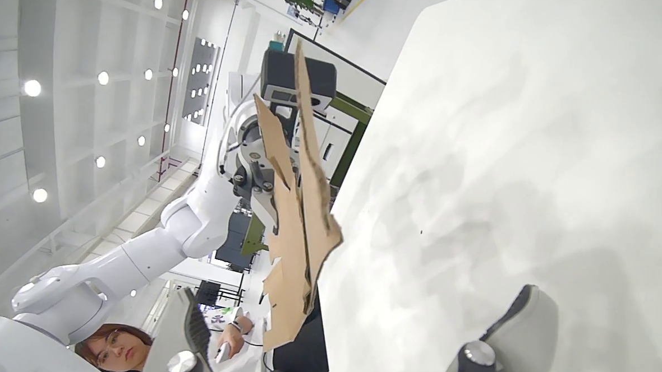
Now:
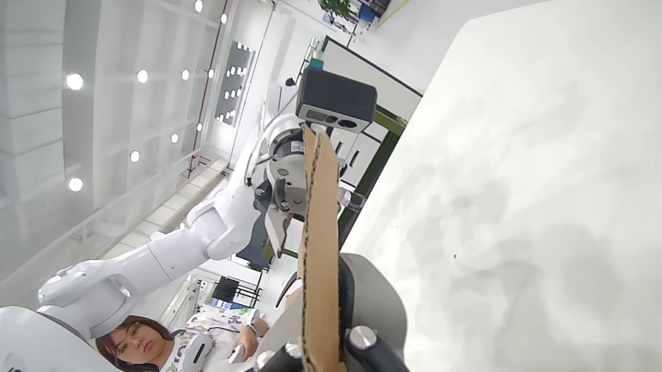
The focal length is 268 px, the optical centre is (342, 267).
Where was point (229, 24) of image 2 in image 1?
[191, 20]
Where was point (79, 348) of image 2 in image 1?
[60, 351]
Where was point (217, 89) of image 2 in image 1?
[183, 88]
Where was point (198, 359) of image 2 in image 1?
hidden
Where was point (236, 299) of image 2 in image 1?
[219, 302]
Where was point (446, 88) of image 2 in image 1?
[407, 74]
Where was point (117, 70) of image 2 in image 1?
[76, 74]
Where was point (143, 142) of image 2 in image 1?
[108, 146]
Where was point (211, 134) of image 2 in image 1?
[179, 135]
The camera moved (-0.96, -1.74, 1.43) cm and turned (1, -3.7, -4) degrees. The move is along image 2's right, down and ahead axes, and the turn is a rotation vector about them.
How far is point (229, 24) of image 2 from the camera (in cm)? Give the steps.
In image 1: (191, 20)
Lens distortion: too large to triangulate
Depth ≈ 480.4 cm
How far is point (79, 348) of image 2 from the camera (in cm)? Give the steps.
In image 1: (60, 351)
Lens distortion: too large to triangulate
Depth ≈ 36.5 cm
